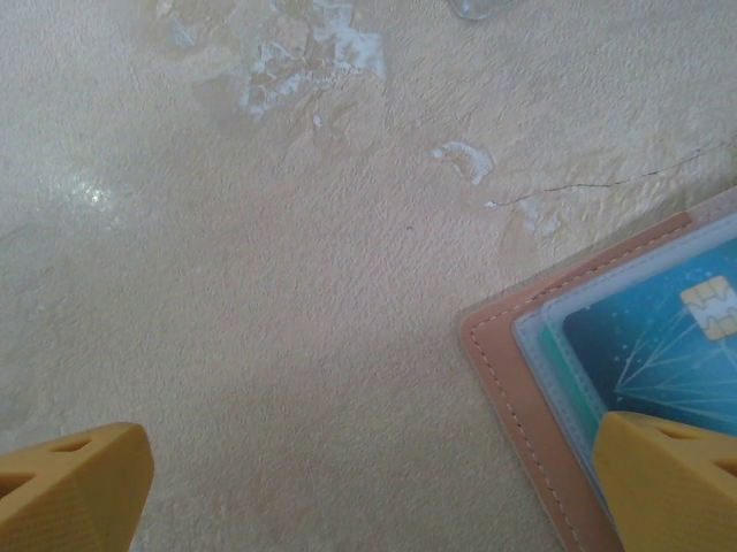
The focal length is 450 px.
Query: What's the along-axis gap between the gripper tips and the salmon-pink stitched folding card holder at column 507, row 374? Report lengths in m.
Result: 0.016 m.
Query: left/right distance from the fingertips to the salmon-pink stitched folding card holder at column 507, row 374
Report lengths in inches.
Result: Right by 1.3 in.
